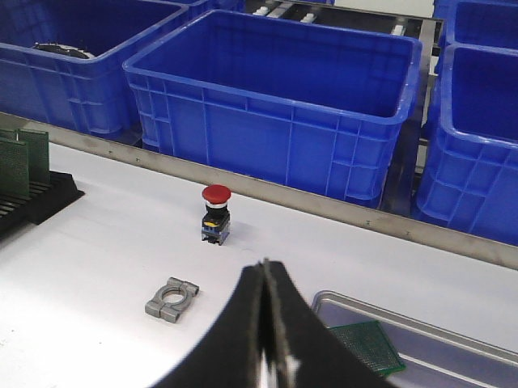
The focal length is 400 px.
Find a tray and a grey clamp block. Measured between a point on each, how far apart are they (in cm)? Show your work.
Tray: pixel (445, 359), depth ≈ 40.8 cm
Grey clamp block: pixel (170, 311), depth ≈ 42.2 cm
Difference in the image plane ≈ 28.7 cm
Depth difference = 42.2 − 40.8 = 1.4 cm
Straight-line distance = √(difference in the image plane² + depth difference²) = √(28.7² + 1.4²) = 28.7 cm
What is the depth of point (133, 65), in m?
0.605
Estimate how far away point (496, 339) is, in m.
0.433
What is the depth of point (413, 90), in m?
0.535
